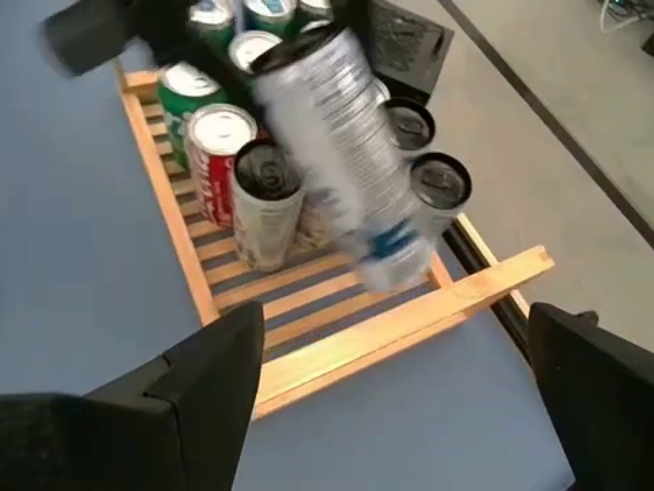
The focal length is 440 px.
Horizontally speaking, is the silver can seen at <314, 82> between the black-topped can seen at <413, 123> and the left edge of the image? Answer: yes
From the camera's view, is it false that the tall dark-topped can seen at <440, 175> is to the right of the gripper? Answer: no
If the camera's view of one object were obstructed by the other after lining them up, which would be getting obstructed, the black-topped can seen at <413, 123> or the silver can seen at <314, 82>? Answer: the black-topped can
If pixel size alone were used to judge real size, would that method overestimate or underestimate the silver can seen at <314, 82> relative to the black-topped can seen at <413, 123>? Answer: overestimate
